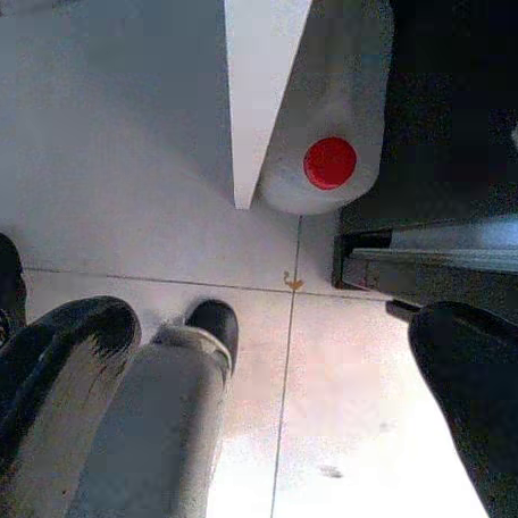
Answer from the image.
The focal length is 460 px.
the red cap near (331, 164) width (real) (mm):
48
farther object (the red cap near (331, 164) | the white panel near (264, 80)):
red cap
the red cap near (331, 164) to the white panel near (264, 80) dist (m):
0.255
